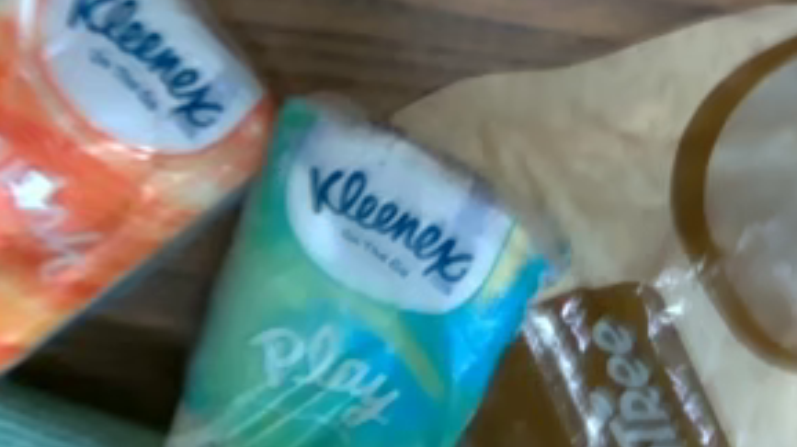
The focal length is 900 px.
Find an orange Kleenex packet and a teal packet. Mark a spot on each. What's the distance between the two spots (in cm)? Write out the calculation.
Orange Kleenex packet: at (56, 128), depth ~ 14.9 cm
Teal packet: at (379, 282), depth ~ 15.0 cm
Gap across the image ~ 6.0 cm
Depth gap = 15.0 - 14.9 = 0.1 cm
Distance = sqrt(gap across the image**2 + depth gap**2) = sqrt(6.0**2 + 0.1**2) = 6.0 cm
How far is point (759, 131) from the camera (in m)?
0.176
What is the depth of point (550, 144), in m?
0.186
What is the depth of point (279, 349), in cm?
15.6
